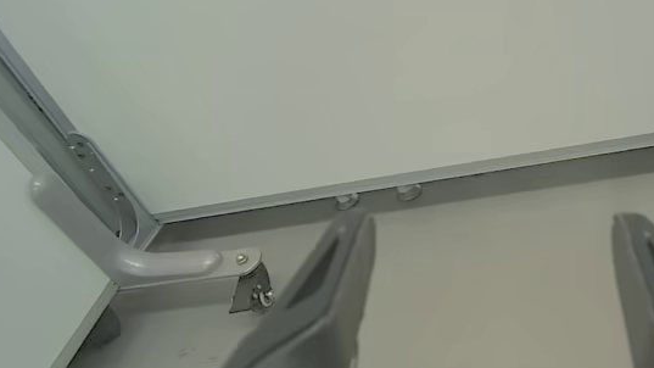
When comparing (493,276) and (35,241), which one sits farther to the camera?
(35,241)

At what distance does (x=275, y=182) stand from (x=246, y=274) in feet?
0.464

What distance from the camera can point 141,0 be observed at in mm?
741

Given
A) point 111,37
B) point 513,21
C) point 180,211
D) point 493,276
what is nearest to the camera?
point 513,21

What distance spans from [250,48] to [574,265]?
45.9 cm

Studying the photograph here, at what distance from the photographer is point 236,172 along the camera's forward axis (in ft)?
2.889

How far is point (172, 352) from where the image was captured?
0.846 m

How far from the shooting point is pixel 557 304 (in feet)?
2.069

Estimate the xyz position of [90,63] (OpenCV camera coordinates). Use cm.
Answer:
(-28.4, -14.9, 82.1)

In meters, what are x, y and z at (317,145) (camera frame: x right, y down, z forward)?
(-0.010, -0.050, 0.810)

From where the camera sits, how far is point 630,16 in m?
0.583

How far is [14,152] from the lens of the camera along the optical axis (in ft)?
2.546

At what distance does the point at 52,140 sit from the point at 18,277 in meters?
0.203

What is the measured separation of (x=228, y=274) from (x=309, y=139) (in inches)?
7.84

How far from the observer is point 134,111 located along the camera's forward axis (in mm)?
855

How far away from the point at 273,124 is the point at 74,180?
0.289 metres

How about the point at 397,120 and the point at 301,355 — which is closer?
the point at 301,355

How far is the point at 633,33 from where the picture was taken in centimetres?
59.1

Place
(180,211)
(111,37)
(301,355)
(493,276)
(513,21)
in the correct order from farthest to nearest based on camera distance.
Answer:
(180,211) → (111,37) → (493,276) → (513,21) → (301,355)

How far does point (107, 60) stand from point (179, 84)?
0.089 metres

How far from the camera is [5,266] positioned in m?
0.750

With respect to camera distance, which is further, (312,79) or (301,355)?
(312,79)

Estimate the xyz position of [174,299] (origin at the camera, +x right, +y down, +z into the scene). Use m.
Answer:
(-0.211, 0.166, 0.934)
